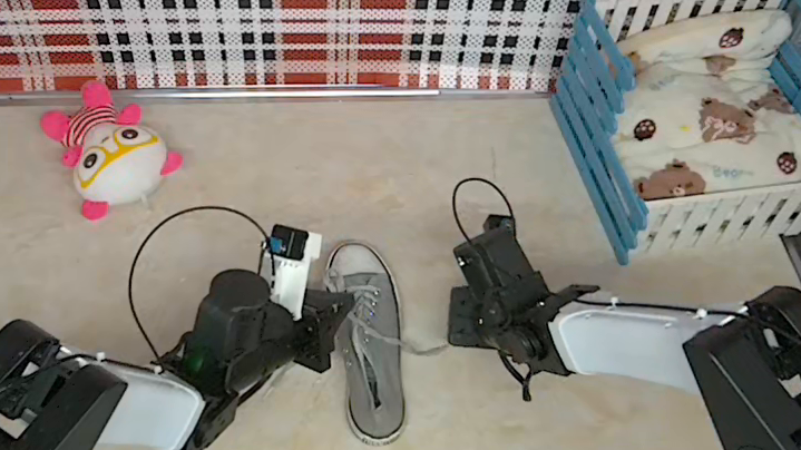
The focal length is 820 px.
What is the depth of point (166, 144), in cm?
112.4
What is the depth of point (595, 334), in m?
0.657
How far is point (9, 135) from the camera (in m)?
1.202
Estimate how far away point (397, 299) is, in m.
0.986
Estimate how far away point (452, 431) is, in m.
0.908
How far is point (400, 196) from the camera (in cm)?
111.2
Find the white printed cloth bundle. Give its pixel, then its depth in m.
(697, 110), 1.064 m
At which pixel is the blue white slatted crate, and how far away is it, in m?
(694, 116), 1.058 m
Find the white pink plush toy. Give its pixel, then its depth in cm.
(116, 156), 106.5 cm
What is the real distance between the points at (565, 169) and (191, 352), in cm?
63.2
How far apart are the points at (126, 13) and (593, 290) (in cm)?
78.3
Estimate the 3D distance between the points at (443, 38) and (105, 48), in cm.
51.6
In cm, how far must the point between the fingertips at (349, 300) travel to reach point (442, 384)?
15.3
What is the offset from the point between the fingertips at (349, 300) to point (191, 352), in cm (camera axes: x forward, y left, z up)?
-16.9, 15.1, -2.2
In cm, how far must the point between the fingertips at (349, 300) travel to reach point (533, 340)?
25.3
